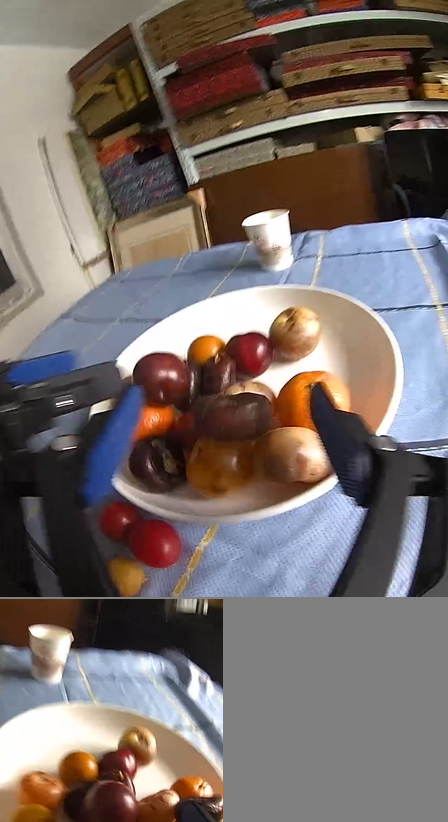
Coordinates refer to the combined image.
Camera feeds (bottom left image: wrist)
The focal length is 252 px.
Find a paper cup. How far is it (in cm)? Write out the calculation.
Pixel: (48, 653)
Edge pixels: (31, 654), (68, 654)
Size in pixels = 68 - 31 = 37 px
True size ≈ 6.2 cm
Distance = focal length * true size / size in pixels = 252 * 6.2 / 37 = 42.2 cm
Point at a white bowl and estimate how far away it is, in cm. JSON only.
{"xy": [1, 746], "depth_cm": 23.6}
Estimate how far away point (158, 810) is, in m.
0.186
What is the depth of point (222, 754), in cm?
33.7
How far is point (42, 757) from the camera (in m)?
0.265
